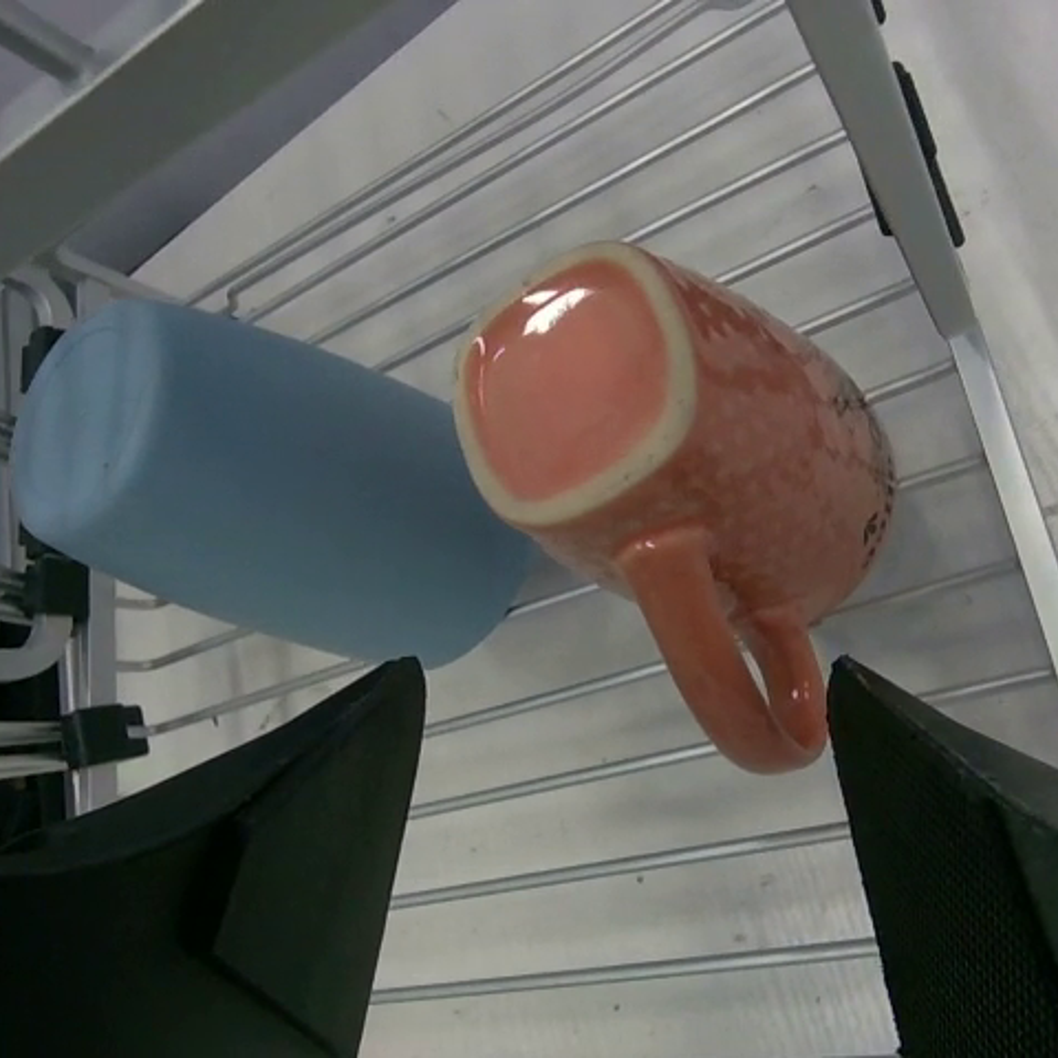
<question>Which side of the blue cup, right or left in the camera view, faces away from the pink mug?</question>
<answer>left</answer>
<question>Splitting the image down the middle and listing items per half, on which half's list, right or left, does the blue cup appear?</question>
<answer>left</answer>
